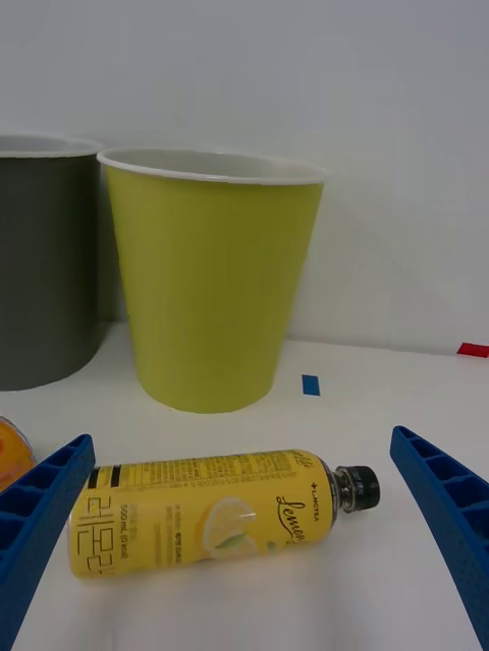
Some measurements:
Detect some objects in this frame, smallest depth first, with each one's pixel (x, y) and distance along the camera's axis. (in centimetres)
1. yellow plastic bottle: [127, 518]; 23.0 cm
2. yellow-green bucket: [212, 246]; 30.8 cm
3. dark gray bucket: [49, 185]; 32.8 cm

